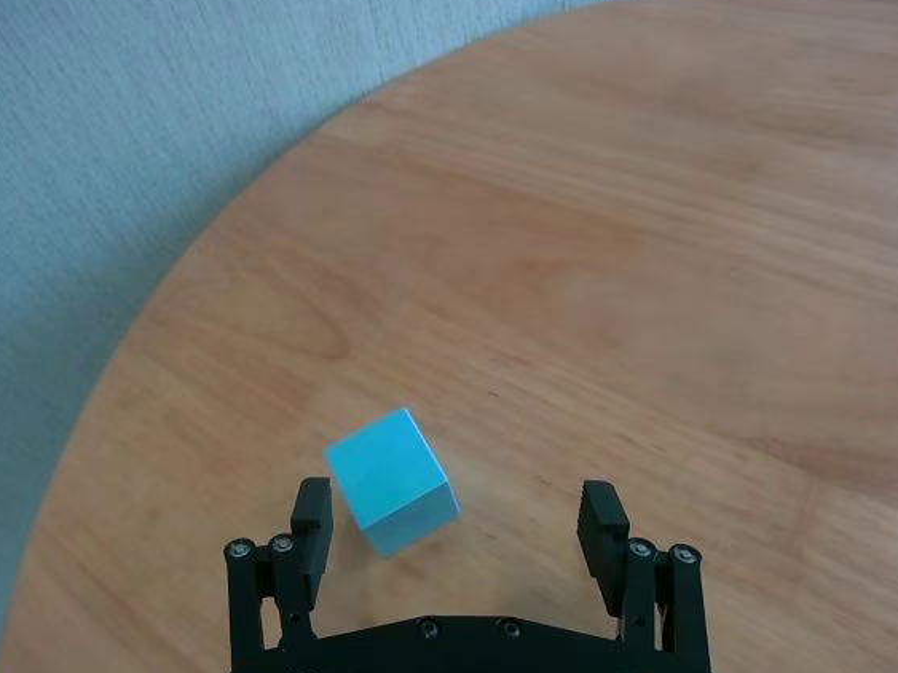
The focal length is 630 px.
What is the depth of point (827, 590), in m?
0.18
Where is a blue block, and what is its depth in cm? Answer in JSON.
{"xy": [394, 484], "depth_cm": 18.7}
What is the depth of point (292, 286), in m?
0.28
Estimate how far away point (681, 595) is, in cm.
12.6
